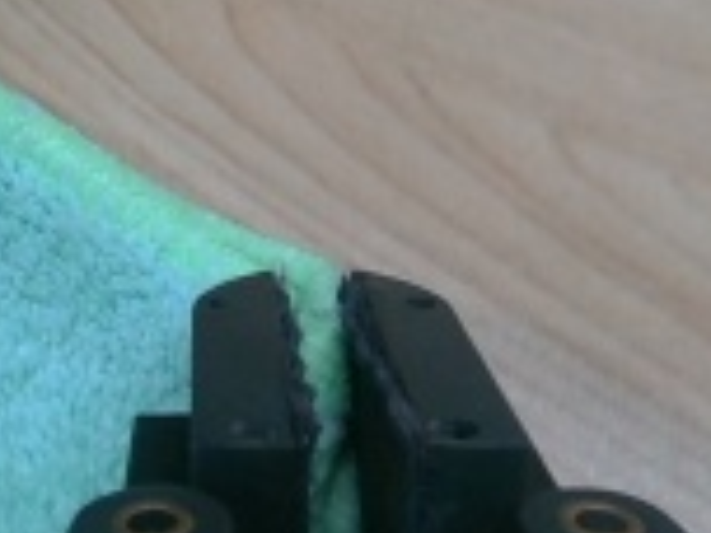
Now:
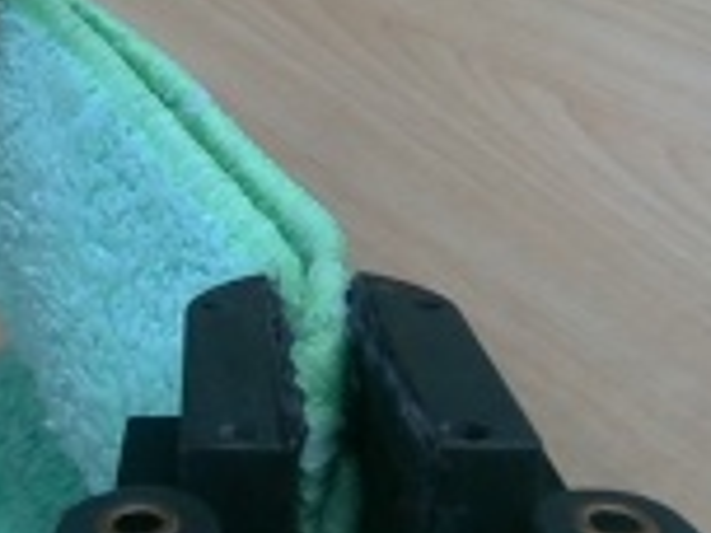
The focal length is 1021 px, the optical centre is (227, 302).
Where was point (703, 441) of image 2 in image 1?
out of view
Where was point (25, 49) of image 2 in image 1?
moved
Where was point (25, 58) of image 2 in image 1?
moved
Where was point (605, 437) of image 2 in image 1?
out of view
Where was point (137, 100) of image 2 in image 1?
moved
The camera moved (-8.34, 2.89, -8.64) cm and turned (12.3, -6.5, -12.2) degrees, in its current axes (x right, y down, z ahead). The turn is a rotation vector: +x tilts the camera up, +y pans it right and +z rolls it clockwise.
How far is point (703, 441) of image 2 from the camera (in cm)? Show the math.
Same point in image 1: out of view, so can't triangulate
Estimated depth ~ 19.0 cm
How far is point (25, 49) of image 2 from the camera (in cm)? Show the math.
Same point in image 1: it moved, so can't triangulate
Estimated depth ~ 15.1 cm
